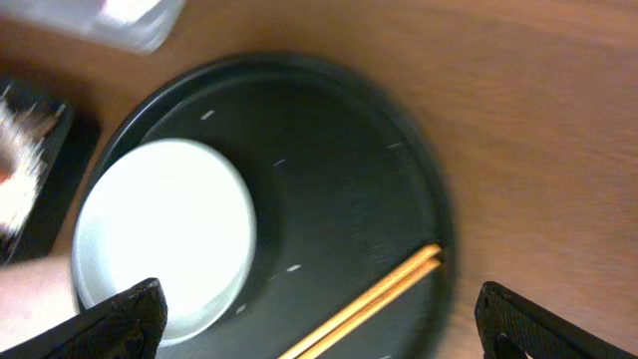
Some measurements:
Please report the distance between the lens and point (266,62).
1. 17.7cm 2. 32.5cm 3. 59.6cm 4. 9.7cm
2.

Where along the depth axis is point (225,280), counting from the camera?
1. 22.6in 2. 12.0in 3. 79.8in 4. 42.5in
2.

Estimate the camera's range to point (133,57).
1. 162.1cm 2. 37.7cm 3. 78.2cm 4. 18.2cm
2.

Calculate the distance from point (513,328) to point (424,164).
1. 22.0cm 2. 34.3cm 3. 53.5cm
1.

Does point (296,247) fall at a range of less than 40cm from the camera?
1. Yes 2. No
1.

